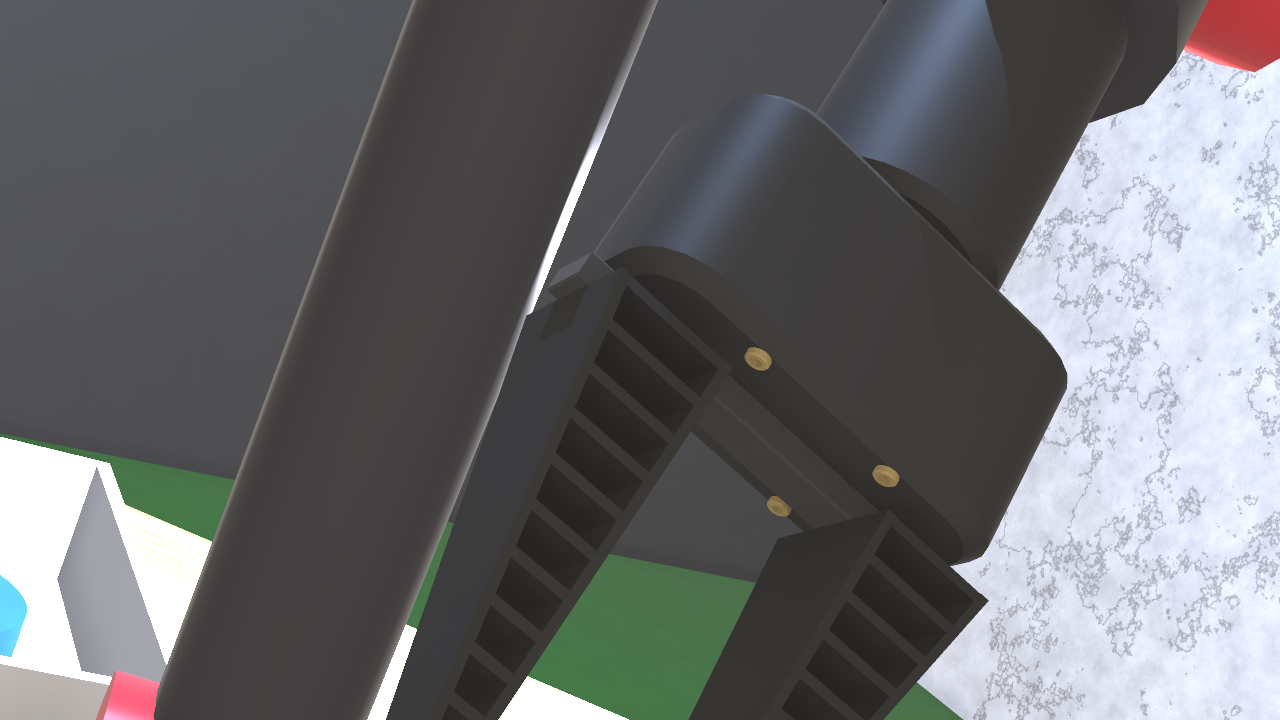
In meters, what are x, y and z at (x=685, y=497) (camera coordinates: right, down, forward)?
(0.095, 0.286, 4.252)

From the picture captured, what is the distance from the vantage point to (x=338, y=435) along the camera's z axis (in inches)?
25.75

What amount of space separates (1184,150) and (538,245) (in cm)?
342.3

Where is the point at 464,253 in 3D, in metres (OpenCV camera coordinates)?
(-0.055, -0.033, 0.637)

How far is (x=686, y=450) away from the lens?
4211 mm

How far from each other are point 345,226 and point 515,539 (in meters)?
0.325

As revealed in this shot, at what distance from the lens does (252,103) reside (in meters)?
3.508

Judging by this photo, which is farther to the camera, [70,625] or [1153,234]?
[1153,234]

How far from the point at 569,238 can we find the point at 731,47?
0.482 meters

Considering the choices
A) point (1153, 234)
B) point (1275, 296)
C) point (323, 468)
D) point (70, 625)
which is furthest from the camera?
point (1153, 234)

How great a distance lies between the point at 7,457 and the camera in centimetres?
113.9

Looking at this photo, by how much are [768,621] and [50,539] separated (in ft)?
2.816

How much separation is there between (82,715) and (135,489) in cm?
266.8

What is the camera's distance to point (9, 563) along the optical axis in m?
1.159

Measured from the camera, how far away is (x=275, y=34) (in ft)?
11.435

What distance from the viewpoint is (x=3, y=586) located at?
100.9 cm

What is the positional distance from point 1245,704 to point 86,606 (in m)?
2.790

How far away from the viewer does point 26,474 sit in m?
1.146

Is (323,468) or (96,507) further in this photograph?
(96,507)

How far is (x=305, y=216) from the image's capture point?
3.627m

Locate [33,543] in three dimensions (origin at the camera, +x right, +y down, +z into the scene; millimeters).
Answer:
(-344, 104, 1160)

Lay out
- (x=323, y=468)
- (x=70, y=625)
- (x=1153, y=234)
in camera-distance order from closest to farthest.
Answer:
(x=323, y=468)
(x=70, y=625)
(x=1153, y=234)

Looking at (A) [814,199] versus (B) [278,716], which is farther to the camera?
(B) [278,716]
